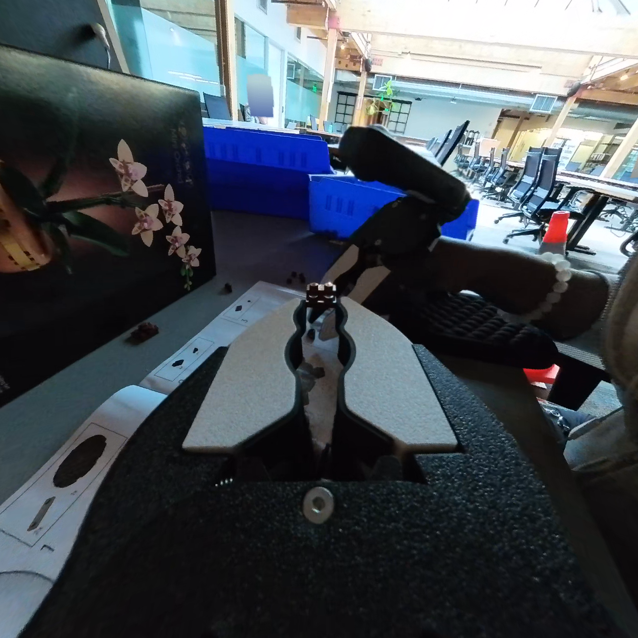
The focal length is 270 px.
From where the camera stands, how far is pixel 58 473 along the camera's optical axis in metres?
0.15

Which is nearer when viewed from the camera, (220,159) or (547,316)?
(547,316)

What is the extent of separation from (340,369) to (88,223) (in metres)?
0.22

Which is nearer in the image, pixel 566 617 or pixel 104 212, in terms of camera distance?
pixel 566 617

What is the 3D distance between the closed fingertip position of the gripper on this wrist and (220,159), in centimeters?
55.0

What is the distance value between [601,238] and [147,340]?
584.3 centimetres

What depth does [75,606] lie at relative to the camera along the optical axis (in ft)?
0.14

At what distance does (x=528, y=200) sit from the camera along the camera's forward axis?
11.085 feet

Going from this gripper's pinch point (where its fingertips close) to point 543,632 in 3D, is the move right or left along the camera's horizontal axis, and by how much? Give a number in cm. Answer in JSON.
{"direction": "right", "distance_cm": 3.0}

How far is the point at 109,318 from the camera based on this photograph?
0.752ft

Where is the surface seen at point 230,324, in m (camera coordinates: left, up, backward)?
(0.092, -0.006, -0.278)

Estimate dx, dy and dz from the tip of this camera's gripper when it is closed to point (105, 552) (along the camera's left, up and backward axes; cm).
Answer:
(3.8, -5.0, 9.7)

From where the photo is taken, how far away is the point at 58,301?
0.621ft

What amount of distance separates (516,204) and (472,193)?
0.73m

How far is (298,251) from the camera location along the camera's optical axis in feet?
1.55

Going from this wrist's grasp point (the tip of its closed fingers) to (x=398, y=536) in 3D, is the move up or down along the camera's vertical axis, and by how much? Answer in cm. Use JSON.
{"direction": "down", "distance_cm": 4.6}

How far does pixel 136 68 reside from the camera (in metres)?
3.81

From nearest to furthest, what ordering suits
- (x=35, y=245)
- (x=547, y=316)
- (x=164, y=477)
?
(x=164, y=477), (x=35, y=245), (x=547, y=316)

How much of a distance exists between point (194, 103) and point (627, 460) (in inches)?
18.43

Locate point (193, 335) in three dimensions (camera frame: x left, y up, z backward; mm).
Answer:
(121, -16, -258)

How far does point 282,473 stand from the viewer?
6.41 inches

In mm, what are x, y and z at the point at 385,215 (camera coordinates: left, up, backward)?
(-64, 99, -257)

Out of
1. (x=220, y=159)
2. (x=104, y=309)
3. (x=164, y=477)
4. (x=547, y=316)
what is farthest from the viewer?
(x=220, y=159)

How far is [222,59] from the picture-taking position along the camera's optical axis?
144.35 inches

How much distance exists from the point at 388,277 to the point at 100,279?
23.3cm

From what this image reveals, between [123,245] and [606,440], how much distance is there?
0.44m

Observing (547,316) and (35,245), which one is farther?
(547,316)
